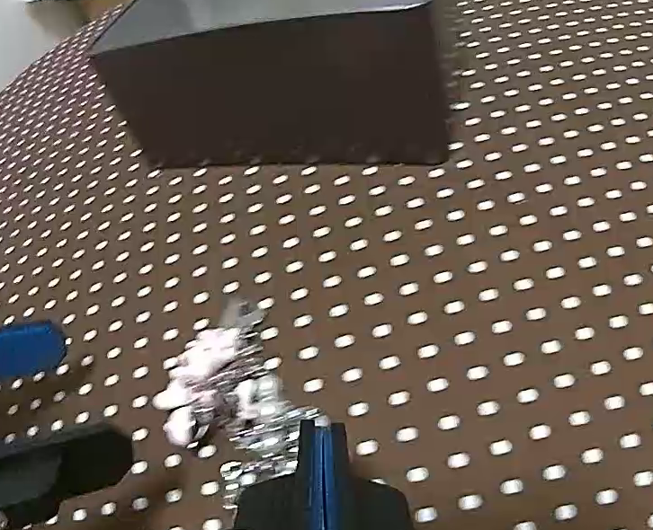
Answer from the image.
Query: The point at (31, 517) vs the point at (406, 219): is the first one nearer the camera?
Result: yes
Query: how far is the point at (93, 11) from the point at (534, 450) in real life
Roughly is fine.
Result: ~1.25 m
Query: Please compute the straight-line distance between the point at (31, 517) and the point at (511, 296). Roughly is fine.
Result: ~0.15 m
